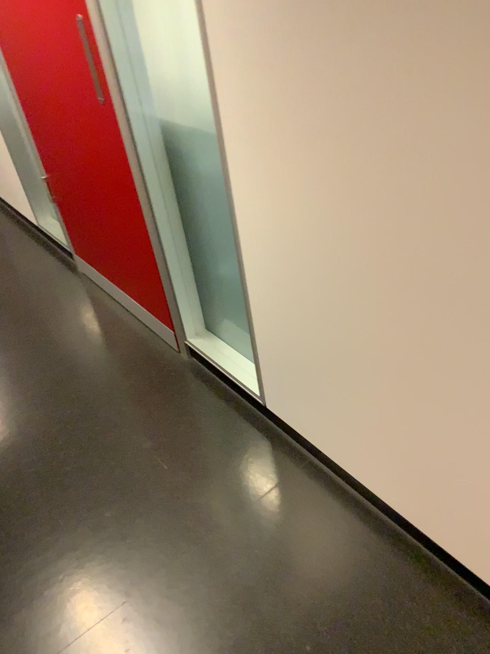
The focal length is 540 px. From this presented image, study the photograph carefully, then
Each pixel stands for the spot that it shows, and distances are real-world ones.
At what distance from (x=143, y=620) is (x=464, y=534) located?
2.48ft

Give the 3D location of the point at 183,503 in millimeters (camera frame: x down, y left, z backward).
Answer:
(514, 168, -1517)

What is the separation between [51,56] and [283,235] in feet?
3.95

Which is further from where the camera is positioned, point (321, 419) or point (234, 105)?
point (321, 419)

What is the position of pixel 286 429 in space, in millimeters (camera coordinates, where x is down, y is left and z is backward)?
(331, -127, -1641)

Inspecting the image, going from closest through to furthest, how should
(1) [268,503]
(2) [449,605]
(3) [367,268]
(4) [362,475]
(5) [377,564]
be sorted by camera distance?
1. (3) [367,268]
2. (2) [449,605]
3. (5) [377,564]
4. (4) [362,475]
5. (1) [268,503]

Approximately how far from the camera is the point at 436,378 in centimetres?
97

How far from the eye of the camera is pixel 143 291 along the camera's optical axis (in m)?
2.16

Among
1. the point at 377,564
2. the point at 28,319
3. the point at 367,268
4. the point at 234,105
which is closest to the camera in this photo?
the point at 367,268

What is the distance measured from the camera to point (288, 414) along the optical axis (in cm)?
156

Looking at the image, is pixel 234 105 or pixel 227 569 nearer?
pixel 234 105

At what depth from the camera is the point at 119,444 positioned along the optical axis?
68.3 inches

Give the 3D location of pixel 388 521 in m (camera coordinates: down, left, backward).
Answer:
(0.50, -0.36, -1.36)

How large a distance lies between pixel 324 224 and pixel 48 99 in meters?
1.48

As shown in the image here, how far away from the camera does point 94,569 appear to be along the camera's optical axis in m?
1.38

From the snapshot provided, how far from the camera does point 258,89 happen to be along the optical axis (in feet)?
3.28

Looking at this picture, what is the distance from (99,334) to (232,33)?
1.50 meters

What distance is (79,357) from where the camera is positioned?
214cm

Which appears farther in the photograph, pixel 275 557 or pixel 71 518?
pixel 71 518

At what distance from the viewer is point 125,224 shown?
1.95 meters

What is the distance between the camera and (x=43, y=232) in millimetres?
3164

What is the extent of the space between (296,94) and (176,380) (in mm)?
1234

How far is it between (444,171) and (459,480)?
613 mm
